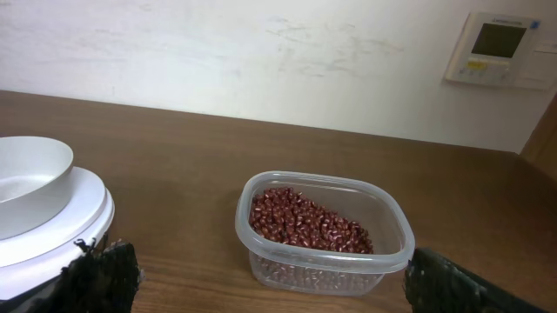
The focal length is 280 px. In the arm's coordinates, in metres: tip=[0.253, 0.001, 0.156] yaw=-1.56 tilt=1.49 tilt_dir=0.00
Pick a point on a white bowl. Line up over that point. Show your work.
White bowl: pixel (36, 156)
Spot straight below the gripper: below the image
Gap right in the image ~ -0.253 m
Gap up in the image ~ 0.198 m
Image right, in the arm's axes = (cos(yaw), sin(yaw)) = (cos(-1.56), sin(-1.56)) = (0.011, -1.000)
Image up, in the arm's axes = (-sin(yaw), cos(yaw)) = (1.000, 0.011)
Move = gap right * image right + gap up * image up = -0.253 * (0.011, -1.000) + 0.198 * (1.000, 0.011) = (0.195, 0.255) m
New position = tip + move = (0.253, 0.001) + (0.195, 0.255) = (0.448, 0.256) m
Distance to move = sqrt(0.195**2 + 0.255**2) = 0.321 m
Lined up before moving (within 0.02 m)? 0.321 >= 0.02, so no
